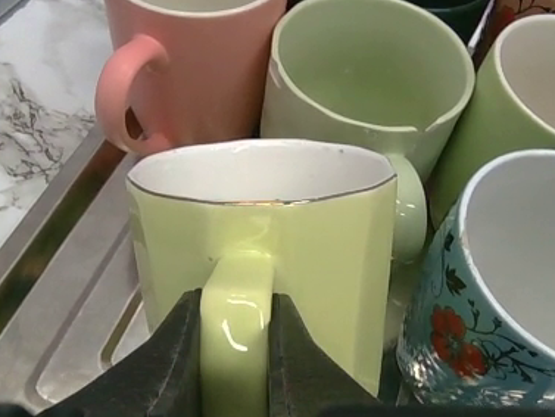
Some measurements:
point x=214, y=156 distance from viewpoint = 8.3 inches
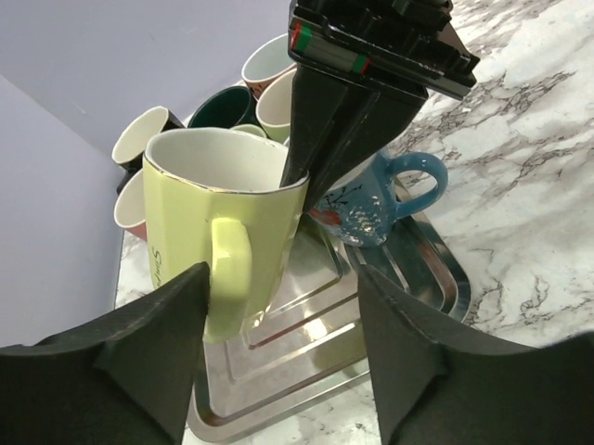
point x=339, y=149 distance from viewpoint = 6.7 inches
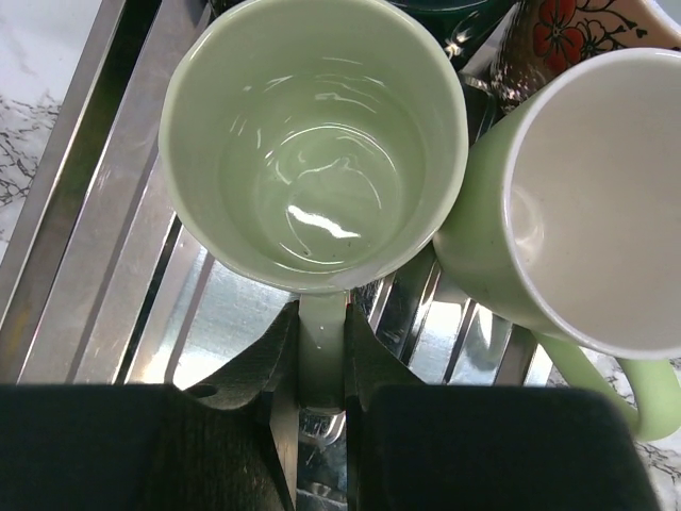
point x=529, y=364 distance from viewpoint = 8.1 inches
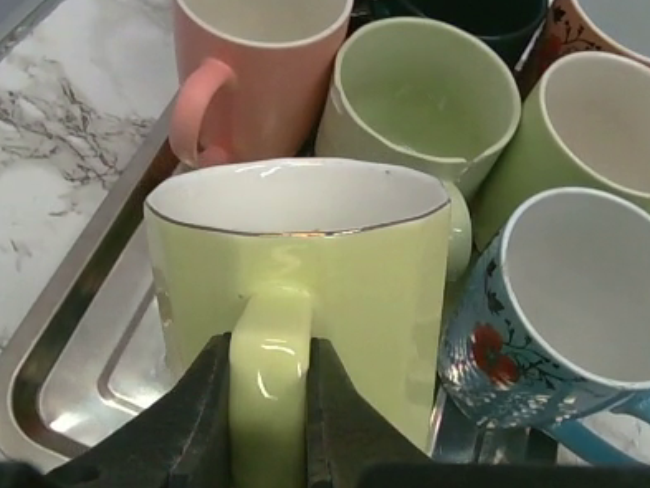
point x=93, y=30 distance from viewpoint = 15.9 inches
